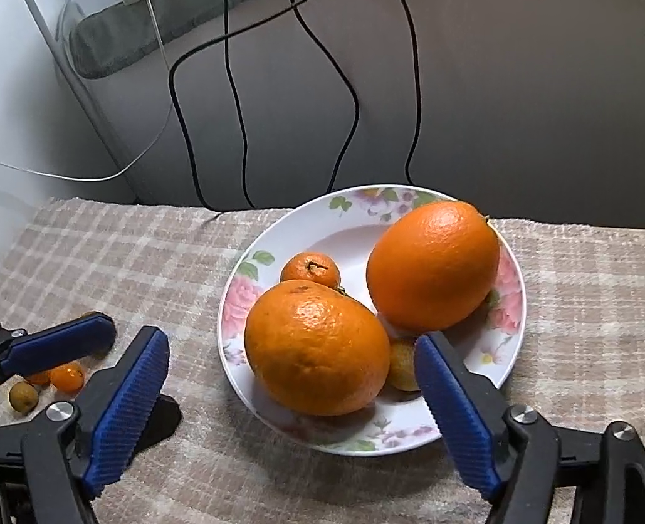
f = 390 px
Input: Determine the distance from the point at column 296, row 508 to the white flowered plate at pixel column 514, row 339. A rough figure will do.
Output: 14 centimetres
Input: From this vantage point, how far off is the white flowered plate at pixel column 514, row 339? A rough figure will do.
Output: 18 centimetres
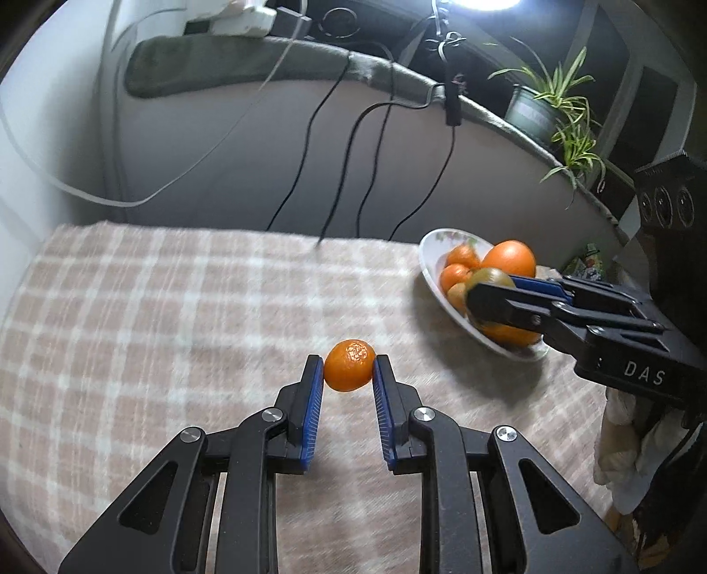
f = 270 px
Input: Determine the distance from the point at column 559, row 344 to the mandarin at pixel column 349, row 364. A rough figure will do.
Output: 9 centimetres
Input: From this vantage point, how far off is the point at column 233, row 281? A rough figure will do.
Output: 20 centimetres
